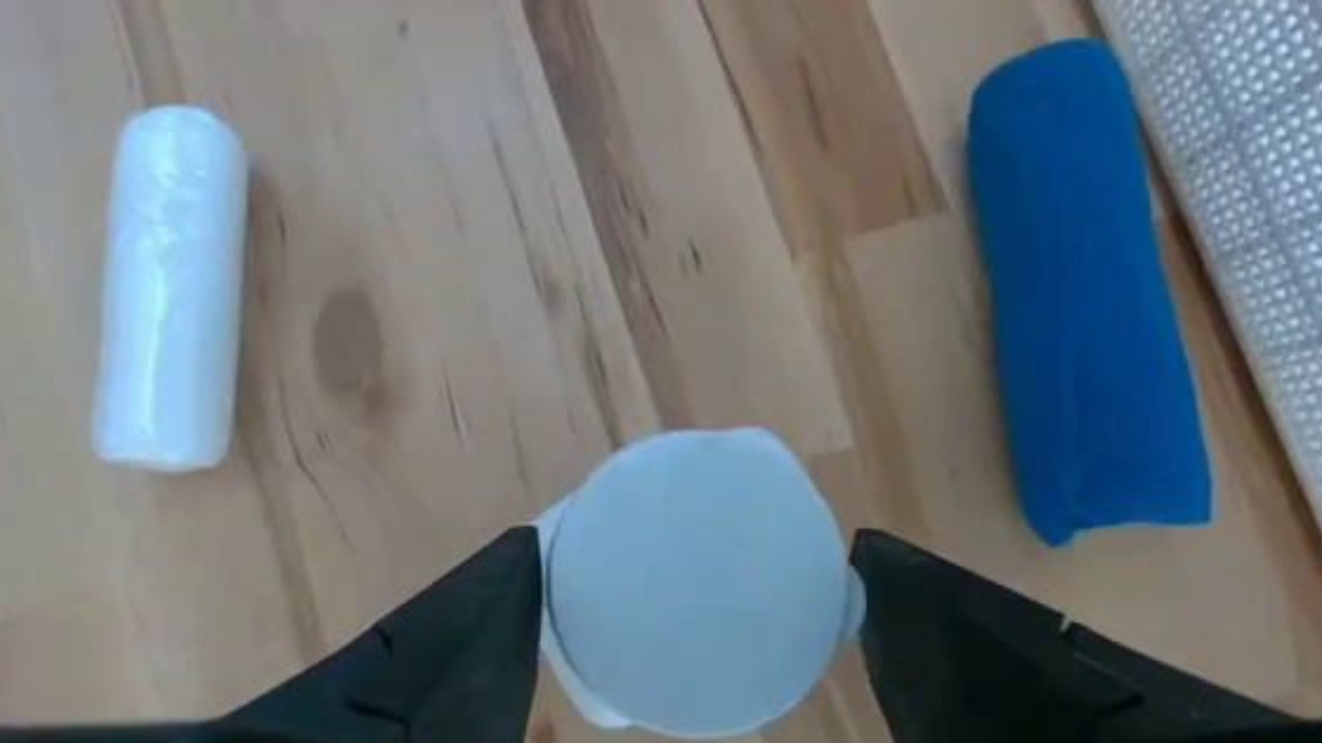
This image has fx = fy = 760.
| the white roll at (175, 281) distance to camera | 0.161 m. |
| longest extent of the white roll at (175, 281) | 0.081 m. |
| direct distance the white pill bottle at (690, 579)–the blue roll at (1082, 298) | 0.126 m. |
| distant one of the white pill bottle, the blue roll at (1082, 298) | The blue roll. |
